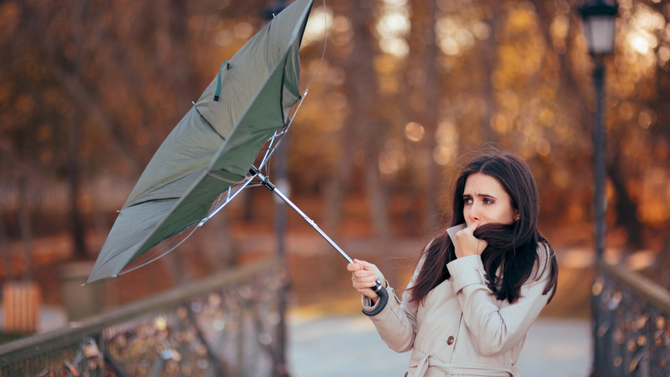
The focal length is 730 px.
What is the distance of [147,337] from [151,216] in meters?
1.93

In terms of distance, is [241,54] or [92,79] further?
[92,79]

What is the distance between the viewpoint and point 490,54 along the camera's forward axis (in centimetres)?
1496

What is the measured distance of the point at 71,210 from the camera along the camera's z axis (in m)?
24.5

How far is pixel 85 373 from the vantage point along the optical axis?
3363 millimetres

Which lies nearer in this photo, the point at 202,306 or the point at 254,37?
the point at 254,37

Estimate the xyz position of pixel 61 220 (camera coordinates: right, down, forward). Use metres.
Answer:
(-14.58, 1.69, 38.78)

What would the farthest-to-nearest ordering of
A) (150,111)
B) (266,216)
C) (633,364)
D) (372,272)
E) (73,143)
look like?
(266,216), (73,143), (150,111), (633,364), (372,272)

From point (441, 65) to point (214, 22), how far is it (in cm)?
602

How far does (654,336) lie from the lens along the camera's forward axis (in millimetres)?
4215

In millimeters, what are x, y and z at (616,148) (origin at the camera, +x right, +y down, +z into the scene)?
(6084, -857, 15672)

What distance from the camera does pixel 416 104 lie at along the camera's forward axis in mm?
19391

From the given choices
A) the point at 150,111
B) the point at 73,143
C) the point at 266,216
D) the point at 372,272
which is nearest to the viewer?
the point at 372,272

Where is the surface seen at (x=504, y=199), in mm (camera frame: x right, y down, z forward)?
(619, 38, 2654)

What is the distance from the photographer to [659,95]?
12.5 meters

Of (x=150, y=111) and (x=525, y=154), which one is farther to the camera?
(x=525, y=154)

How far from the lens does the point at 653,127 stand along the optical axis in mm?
13250

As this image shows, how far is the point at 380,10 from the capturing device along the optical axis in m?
16.0

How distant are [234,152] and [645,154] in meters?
15.6

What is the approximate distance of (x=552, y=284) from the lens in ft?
8.43

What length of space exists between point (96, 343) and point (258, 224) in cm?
3424

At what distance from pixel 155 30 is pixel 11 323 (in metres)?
7.03

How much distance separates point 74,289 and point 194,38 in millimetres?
7308
